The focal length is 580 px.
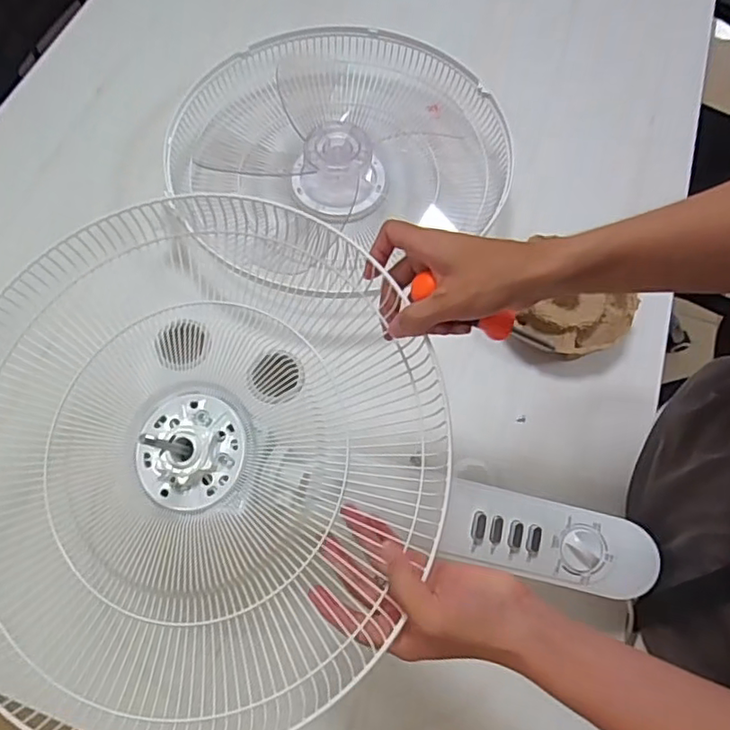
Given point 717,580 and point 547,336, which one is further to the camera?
point 547,336

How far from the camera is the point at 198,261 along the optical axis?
73.3 centimetres

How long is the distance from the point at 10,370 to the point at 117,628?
0.856ft

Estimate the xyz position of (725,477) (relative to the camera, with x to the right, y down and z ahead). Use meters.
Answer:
(0.294, 0.092, 0.494)

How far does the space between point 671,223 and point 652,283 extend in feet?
0.15

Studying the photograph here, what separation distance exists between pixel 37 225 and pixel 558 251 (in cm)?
78.3

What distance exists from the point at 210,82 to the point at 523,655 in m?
0.79

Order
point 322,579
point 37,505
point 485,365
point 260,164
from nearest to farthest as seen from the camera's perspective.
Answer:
1. point 322,579
2. point 37,505
3. point 485,365
4. point 260,164

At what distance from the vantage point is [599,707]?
371 mm

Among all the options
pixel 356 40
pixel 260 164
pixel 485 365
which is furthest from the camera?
pixel 356 40

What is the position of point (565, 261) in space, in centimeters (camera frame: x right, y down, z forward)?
(14.3, -7.4, 42.3)

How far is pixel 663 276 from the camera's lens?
1.441ft

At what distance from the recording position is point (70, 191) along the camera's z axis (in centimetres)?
85.6

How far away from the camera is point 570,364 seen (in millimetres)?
711

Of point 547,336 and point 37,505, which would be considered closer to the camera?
point 37,505

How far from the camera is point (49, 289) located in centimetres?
53.2

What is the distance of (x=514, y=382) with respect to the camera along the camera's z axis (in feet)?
2.30

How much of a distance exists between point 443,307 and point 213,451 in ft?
0.77

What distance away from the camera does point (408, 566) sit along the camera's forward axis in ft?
1.34

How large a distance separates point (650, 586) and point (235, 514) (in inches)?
15.02

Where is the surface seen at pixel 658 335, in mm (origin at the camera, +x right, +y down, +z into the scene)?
(346, -35, 708)

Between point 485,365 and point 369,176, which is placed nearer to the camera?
point 485,365

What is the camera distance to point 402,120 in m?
0.85
